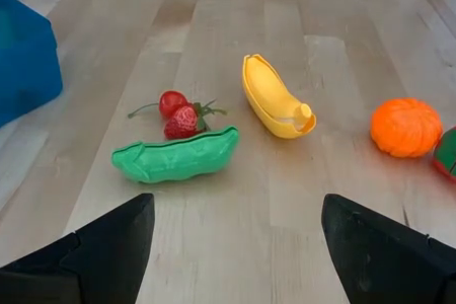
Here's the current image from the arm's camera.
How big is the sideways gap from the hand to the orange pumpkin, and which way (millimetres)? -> For the orange pumpkin: 138 millimeters to the right.
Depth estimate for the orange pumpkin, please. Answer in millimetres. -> 245 millimeters.
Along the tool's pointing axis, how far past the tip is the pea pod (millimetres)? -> Estimated 116 millimeters.
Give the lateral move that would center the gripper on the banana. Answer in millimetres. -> 48 millimeters to the right.
